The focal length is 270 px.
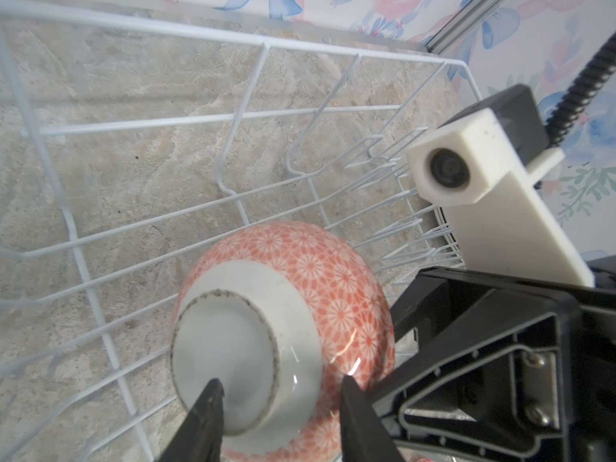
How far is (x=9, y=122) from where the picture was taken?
0.15 meters

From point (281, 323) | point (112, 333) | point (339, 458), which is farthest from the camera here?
point (339, 458)

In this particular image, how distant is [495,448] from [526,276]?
0.07 meters

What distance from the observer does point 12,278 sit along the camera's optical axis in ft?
0.44

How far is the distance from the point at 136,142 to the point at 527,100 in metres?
0.24

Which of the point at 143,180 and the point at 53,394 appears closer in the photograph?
the point at 53,394

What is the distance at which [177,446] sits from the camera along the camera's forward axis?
0.06 metres

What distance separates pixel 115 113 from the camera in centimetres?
19.6

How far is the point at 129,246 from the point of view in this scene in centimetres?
17.6

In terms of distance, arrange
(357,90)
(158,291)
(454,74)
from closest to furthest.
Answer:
(158,291) → (357,90) → (454,74)

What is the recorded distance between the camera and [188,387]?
3.83 inches

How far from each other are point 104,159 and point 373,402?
0.719ft

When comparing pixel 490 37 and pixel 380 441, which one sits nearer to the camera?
pixel 380 441

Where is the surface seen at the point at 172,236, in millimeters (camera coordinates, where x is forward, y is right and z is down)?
(196, -105, 4)

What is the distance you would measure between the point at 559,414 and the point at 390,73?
48.9cm

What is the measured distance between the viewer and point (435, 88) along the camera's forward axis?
1.878 feet

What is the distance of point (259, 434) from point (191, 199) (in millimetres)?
171

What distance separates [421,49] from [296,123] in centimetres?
47.8

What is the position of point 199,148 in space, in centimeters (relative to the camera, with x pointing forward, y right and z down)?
(23.1, -9.7, -6.8)

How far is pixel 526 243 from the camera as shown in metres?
0.13

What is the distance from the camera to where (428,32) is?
0.62 meters

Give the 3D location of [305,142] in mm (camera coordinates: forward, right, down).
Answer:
(313, -5, -94)
